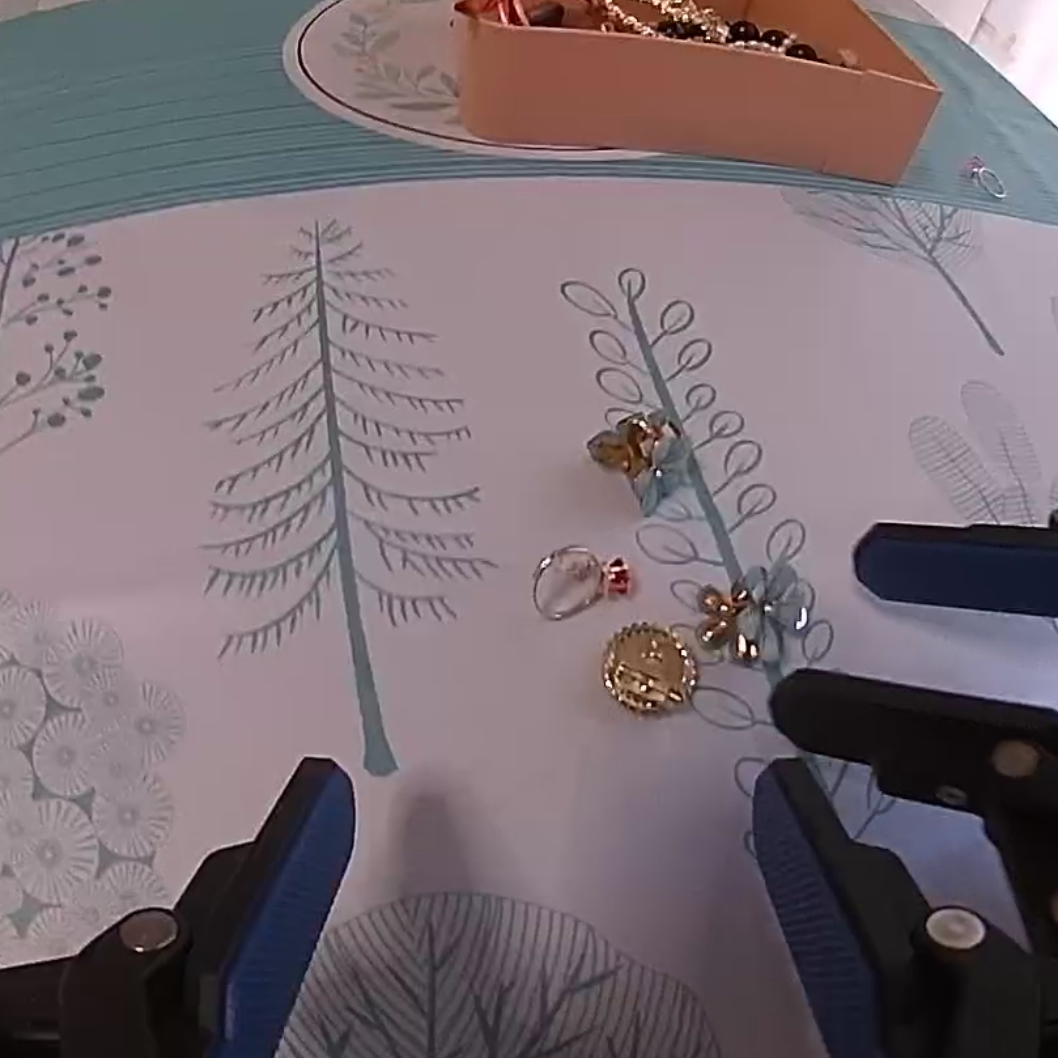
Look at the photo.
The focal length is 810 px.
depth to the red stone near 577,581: 170mm
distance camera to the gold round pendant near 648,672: 158mm
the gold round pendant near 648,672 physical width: 20mm
